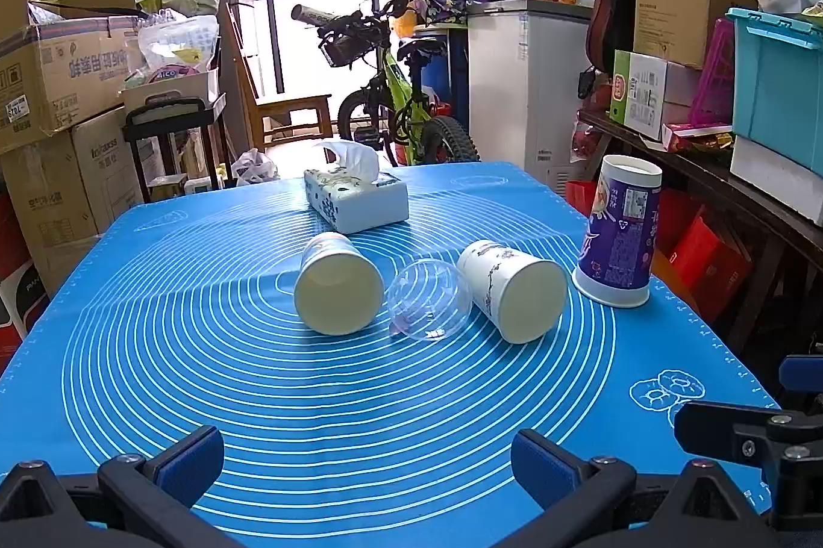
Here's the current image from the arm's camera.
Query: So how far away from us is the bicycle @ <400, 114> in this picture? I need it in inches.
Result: Roughly 45.8 inches.
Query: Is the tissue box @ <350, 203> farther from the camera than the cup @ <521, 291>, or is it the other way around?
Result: The tissue box.
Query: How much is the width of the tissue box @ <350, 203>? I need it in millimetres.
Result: Roughly 63 millimetres.
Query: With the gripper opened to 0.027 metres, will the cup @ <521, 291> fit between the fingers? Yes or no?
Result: No.
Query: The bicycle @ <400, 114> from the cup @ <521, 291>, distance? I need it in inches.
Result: Roughly 40.3 inches.
